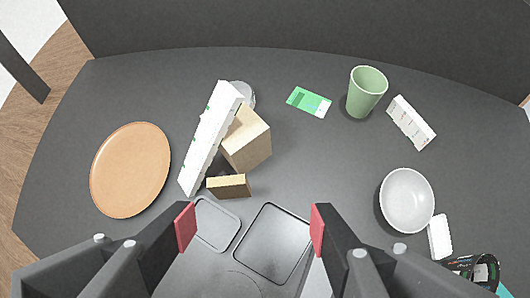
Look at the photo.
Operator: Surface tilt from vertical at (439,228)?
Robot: 90 deg.
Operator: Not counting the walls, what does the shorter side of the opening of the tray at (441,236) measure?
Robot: 4 centimetres.
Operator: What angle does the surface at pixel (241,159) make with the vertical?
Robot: 0 deg.
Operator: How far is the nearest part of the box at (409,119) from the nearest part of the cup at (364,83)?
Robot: 4 centimetres.
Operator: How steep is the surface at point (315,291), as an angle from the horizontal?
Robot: 0 deg.
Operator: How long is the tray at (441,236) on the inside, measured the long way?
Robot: 8 centimetres.
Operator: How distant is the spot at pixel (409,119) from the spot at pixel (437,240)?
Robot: 24 centimetres.
